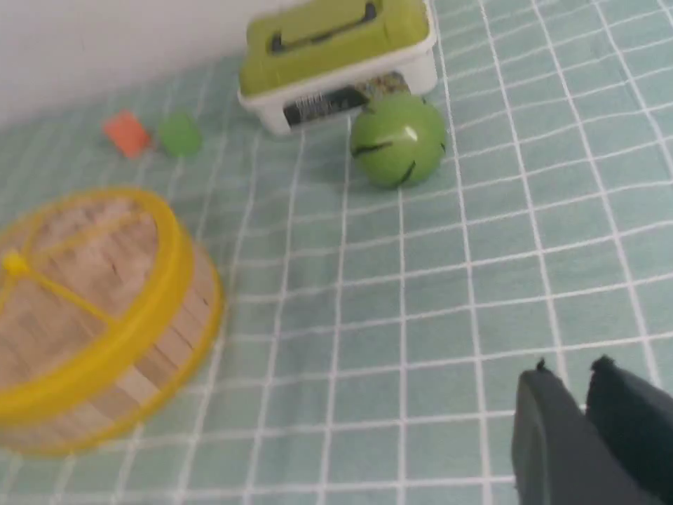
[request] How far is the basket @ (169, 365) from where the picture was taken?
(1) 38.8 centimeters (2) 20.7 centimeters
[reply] 1
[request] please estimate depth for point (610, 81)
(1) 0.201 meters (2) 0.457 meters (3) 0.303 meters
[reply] 2
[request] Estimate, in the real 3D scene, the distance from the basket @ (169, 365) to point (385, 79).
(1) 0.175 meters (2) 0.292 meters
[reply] 2
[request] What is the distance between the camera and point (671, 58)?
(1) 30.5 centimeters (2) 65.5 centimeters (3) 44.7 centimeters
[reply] 3
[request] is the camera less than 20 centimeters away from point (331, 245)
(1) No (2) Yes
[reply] 1
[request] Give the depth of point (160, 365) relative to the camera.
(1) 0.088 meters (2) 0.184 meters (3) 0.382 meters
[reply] 3
